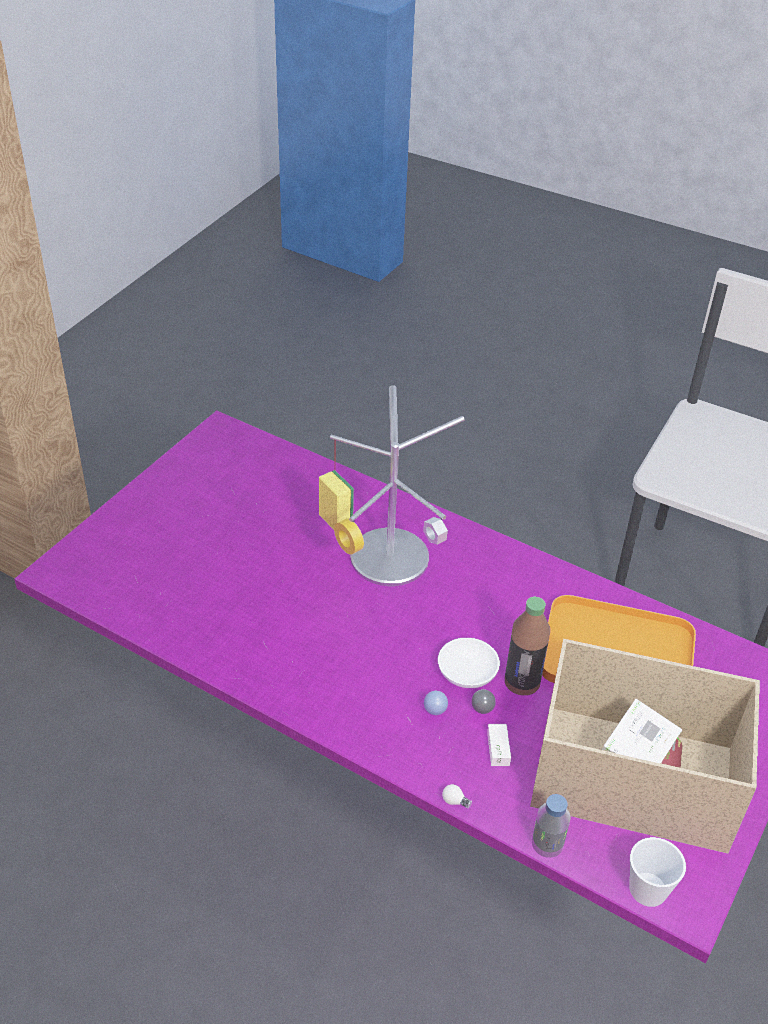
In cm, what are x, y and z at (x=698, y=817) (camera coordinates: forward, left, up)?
(172.1, -46.0, -44.6)

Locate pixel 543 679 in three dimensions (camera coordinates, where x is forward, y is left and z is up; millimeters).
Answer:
(1994, -270, -284)

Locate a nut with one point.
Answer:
[435, 530]

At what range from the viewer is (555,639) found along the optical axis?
205.6cm

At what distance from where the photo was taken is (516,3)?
4499 millimetres

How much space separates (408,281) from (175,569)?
2449mm

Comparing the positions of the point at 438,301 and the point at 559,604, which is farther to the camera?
the point at 438,301

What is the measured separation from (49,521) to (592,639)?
5.182 feet

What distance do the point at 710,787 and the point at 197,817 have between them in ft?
4.500

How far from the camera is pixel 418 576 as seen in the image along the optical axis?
2152 millimetres

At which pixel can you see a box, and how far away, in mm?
(643, 734), 1783 mm

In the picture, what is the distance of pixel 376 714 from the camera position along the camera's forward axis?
192.9cm

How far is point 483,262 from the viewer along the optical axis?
4.474 meters

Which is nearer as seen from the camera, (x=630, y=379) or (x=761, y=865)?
(x=761, y=865)

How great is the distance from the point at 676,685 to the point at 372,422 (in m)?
2.047

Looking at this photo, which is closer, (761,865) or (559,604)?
(559,604)

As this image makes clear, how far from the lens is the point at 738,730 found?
1.853 meters

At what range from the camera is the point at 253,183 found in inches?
188.79

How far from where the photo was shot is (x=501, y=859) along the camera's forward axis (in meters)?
2.617
